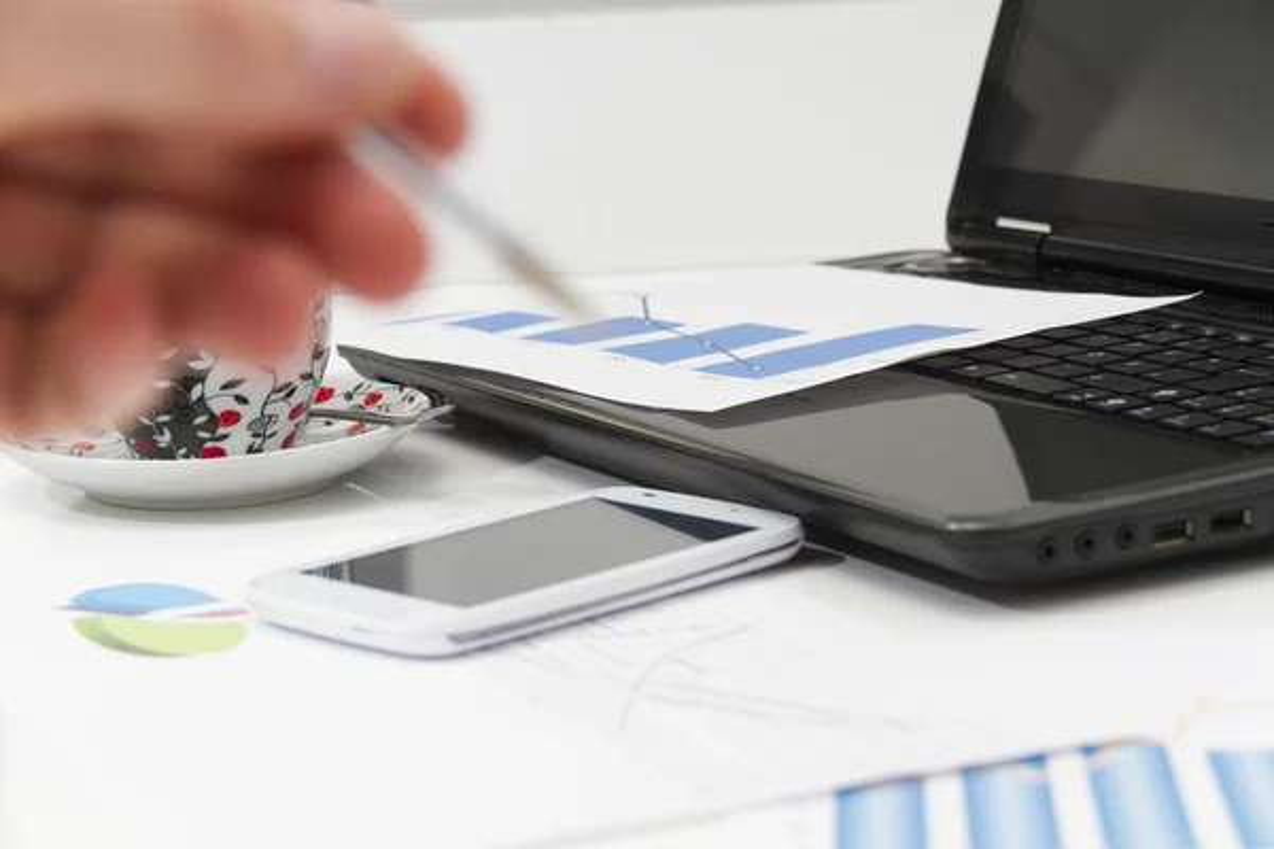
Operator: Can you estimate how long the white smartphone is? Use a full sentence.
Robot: The longest measurement of the white smartphone is around 13.4 centimetres.
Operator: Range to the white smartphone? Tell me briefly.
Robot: The camera depth at the white smartphone is 67.1 centimetres.
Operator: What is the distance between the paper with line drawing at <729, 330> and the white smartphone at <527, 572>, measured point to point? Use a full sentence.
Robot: Taking depth into account, the paper with line drawing at <729, 330> and the white smartphone at <527, 572> are 19.2 centimetres apart.
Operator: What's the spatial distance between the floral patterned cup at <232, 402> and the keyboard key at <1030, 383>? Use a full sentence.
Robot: Going straight from the floral patterned cup at <232, 402> to the keyboard key at <1030, 383> covers 22.4 centimetres.
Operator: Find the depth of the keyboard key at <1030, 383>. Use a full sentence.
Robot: The distance between the lens and the keyboard key at <1030, 383> is 76.1 centimetres.
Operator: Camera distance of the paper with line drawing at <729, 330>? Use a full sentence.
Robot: The paper with line drawing at <729, 330> has a depth from the camera of 84.4 centimetres.
